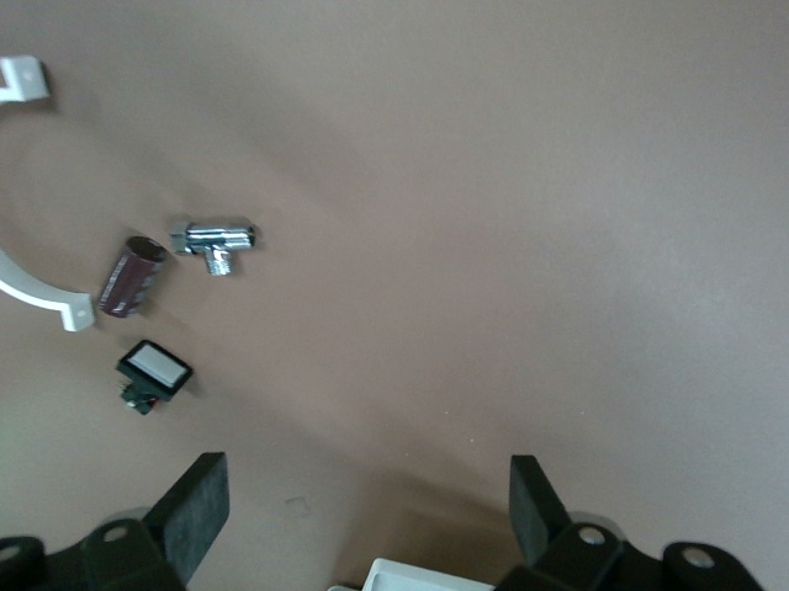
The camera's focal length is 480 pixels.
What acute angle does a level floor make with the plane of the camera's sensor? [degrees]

22 degrees

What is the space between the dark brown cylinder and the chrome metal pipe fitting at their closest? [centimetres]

1.7 cm

